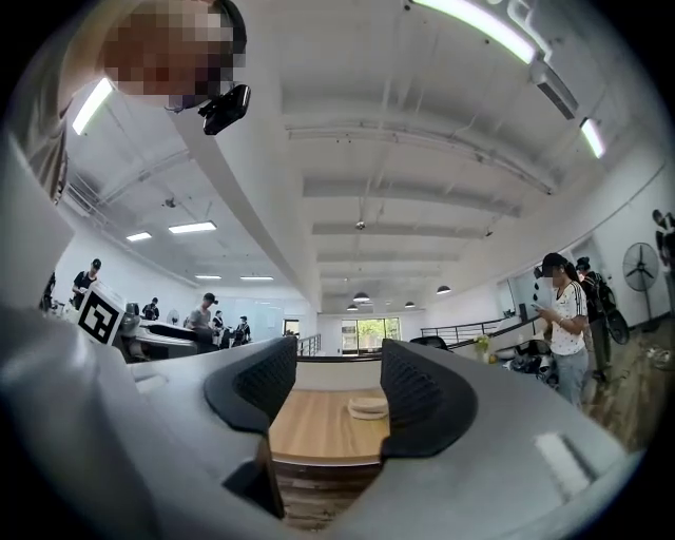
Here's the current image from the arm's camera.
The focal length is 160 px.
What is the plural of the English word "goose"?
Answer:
Geese
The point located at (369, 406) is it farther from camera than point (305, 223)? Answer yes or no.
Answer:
No.
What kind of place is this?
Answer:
A large, white-walled indoor workspace
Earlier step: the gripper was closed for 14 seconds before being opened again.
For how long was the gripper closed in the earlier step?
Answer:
14 seconds
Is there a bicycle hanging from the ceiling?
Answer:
No, no bicycle is hanging from the ceiling.
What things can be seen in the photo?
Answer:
Black gripper jaws, a wooden tabletop with a pale beige item on it, several people, a standing fan, a black-and-white marker, ceiling lights and a window.
